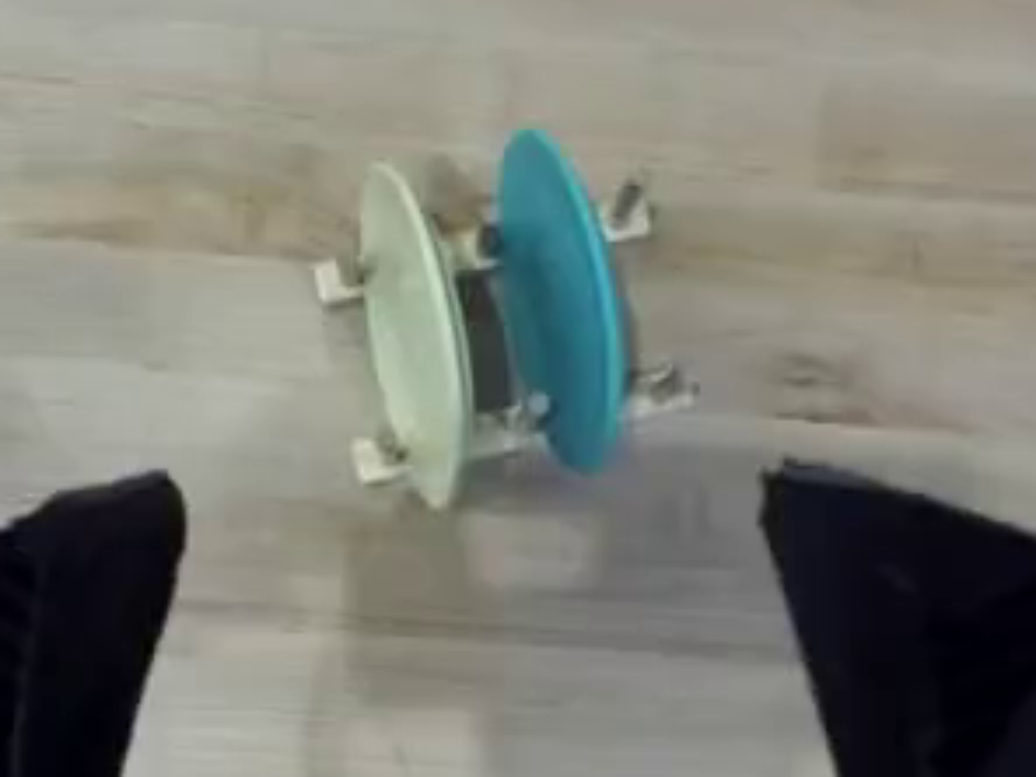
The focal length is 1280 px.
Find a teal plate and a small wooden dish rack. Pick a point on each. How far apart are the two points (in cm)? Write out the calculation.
Teal plate: pixel (561, 302), depth ≈ 41.1 cm
Small wooden dish rack: pixel (344, 281), depth ≈ 46.9 cm
Offset in the image plane ≈ 7.6 cm
Depth offset = 46.9 − 41.1 = 5.8 cm
Straight-line distance = √(offset in the image plane² + depth offset²) = √(7.6² + 5.8²) = 9.6 cm
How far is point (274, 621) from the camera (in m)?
0.470
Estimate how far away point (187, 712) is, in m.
0.466
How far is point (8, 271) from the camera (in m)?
0.482
